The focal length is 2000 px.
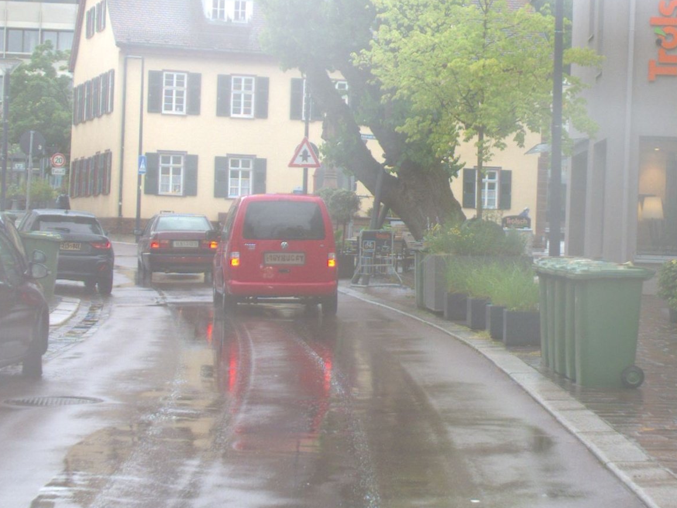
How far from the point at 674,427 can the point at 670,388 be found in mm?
3336

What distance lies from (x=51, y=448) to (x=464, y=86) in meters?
18.6

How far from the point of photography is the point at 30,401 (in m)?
15.8

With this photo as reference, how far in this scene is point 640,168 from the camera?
38.0 metres

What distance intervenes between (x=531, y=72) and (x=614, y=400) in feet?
45.7

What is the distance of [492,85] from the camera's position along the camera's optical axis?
2962cm

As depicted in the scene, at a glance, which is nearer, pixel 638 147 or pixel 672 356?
pixel 672 356

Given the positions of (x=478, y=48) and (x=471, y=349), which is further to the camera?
(x=478, y=48)

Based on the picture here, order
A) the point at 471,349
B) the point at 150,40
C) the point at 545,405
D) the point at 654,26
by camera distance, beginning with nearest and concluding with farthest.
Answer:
1. the point at 545,405
2. the point at 471,349
3. the point at 654,26
4. the point at 150,40

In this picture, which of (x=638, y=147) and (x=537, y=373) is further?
(x=638, y=147)

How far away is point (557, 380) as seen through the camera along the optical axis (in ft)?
59.8

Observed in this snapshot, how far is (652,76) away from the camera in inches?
1496

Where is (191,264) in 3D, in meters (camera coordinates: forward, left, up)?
(40.98, 3.00, -0.21)

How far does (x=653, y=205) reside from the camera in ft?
125

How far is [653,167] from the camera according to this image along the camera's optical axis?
38050 mm

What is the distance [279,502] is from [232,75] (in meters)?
66.2

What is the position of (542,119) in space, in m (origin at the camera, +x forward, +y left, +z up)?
(29.56, -3.02, 1.98)

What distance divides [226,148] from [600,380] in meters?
59.4

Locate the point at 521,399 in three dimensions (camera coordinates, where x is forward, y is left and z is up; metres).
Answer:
(16.79, -1.54, -1.21)

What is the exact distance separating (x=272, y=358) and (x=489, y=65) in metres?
5.36

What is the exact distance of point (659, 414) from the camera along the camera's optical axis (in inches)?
600

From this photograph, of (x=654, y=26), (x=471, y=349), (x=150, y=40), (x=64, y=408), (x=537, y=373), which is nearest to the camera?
(x=64, y=408)

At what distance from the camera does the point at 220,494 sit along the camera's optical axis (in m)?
10.9
